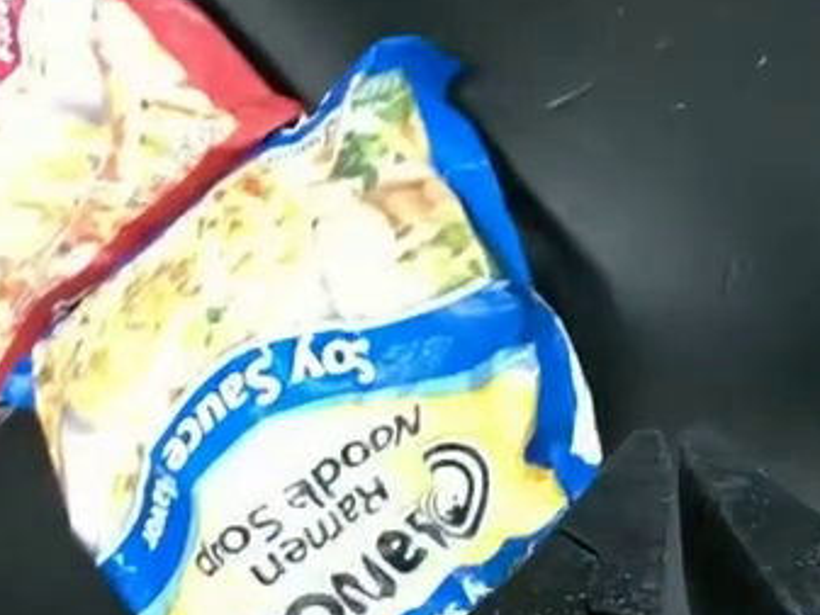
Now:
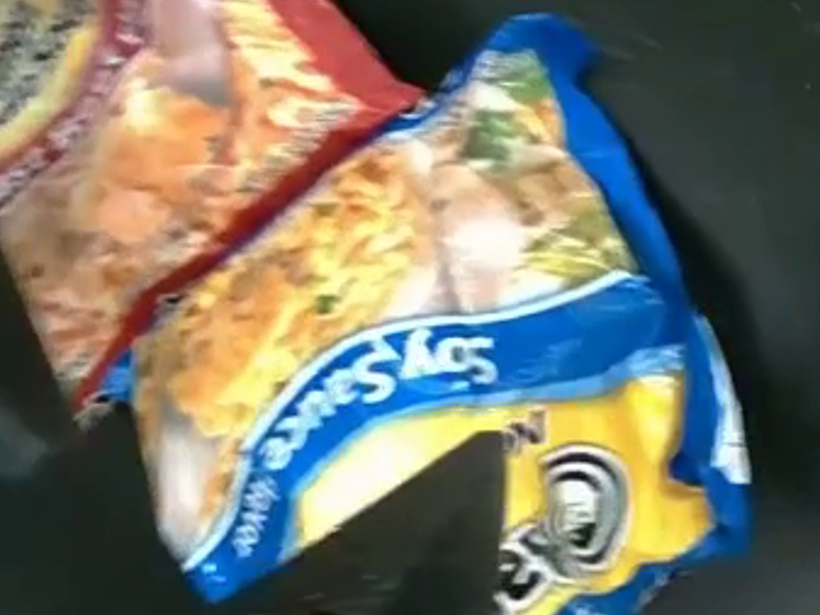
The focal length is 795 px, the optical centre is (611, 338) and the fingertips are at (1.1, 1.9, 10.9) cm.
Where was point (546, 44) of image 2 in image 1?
[411, 65]
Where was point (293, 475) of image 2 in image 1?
[192, 472]
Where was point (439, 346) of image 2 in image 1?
[323, 350]
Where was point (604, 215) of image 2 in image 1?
[466, 226]
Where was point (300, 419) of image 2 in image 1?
[197, 421]
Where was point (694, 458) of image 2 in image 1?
[548, 443]
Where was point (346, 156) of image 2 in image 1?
[228, 172]
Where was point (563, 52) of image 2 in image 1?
[428, 70]
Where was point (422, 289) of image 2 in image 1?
[305, 299]
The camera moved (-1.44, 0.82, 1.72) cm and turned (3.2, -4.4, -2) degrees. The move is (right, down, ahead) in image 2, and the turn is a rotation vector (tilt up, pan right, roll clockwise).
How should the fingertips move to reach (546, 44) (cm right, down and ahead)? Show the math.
Same point in image 1: (411, 65)
Lens distortion: small
Without the rotation = (411, 65) rotated by (-3.2, 4.4, 2) degrees = (486, 112)
Shift in y = 112 - 44 = 68 px
Pixels from centre = 112 - 338 = -226 px
Depth = (focal length · move down - pixels from centre · move ahead) / shift = (795 · 0.82 - (-226) · 1.72) / 68 = (651.9 - (-388.72)) / 68 = 1040.62 / 68 = 15.3 cm
Right of the camera = (x - centre x) · depth / focal length = (546 - 611) · 15.3 / 795 = -1.3 cm
Down from the camera = (y - centre y) · depth / focal length = (44 - 338) · 15.3 / 795 = -5.7 cm
Offset = (right, down, depth) - fingertips = (-1.3, -5.7, 15.3) - (1.1, 1.9, 10.9) = (-2.4, -7.6, 4.4) cm
Would closing now pinch that exact spot? no
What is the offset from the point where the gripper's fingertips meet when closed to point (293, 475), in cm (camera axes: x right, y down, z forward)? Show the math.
Same point in image 1: (192, 472)
Lens distortion: small
Without the rotation = (192, 472) rotated by (-3.2, 4.4, 2) degrees = (258, 499)
Shift in x = 258 - 293 = -35 px
Pixels from centre = 258 - 611 = -353 px
Depth = (focal length · move right - pixels from centre · move ahead) / shift = (795 · (-1.44) - (-353) · 1.72) / (-35) = (-1144.8 - (-607.16)) / (-35) = -537.64 / (-35) = 15.4 cm
Right of the camera = (x - centre x) · depth / focal length = (293 - 611) · 15.4 / 795 = -6.2 cm
Down from the camera = (y - centre y) · depth / focal length = (475 - 338) · 15.4 / 795 = 2.7 cm
Offset = (right, down, depth) - fingertips = (-6.2, 2.7, 15.4) - (1.1, 1.9, 10.9) = (-7.3, 0.8, 4.5) cm
Would closing now pinch that exact spot? no
